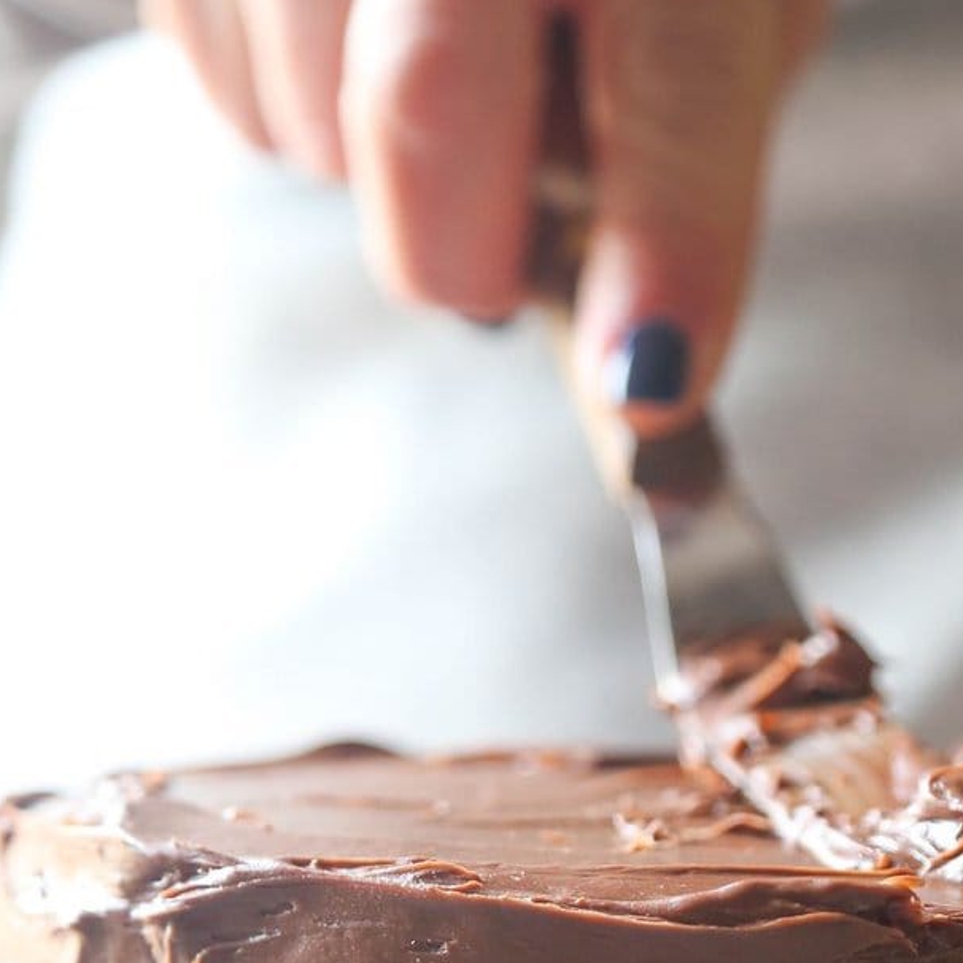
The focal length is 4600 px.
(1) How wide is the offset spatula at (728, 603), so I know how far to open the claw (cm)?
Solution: I'd estimate 2.2 centimetres.
